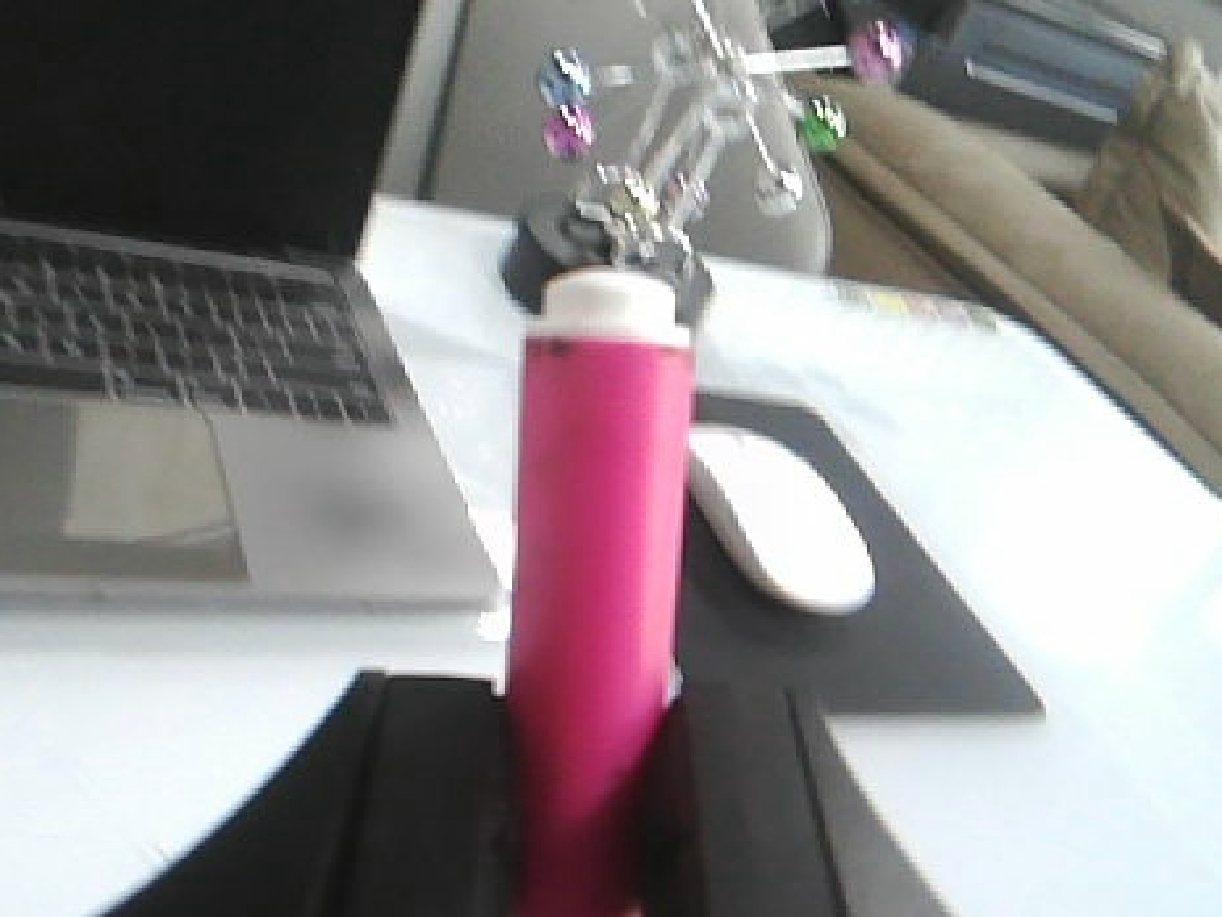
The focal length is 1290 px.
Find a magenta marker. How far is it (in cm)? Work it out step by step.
Location: (611, 361)
Edges: (512, 719), (656, 728)
Apparent size = √((656 − 512)² + (728 − 719)²) = 144 px
True size ≈ 1.2 cm
Depth = focal length × true size / apparent size = 1290 × 1.2 / 144 = 10.8 cm
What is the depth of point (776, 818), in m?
0.094
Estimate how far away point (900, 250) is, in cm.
147.7
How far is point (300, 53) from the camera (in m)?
0.507
